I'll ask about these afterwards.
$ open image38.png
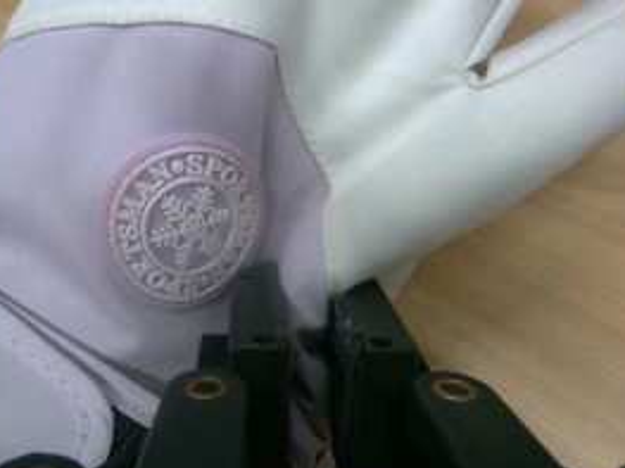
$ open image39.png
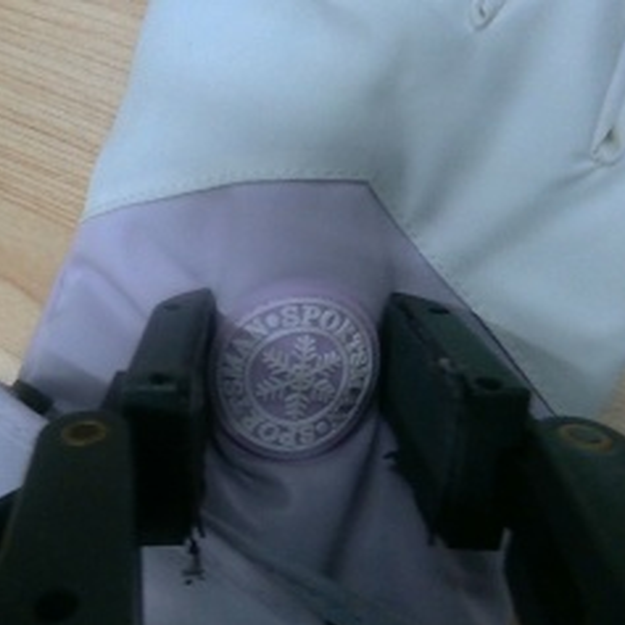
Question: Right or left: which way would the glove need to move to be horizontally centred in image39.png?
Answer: left

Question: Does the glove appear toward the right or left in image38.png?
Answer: left

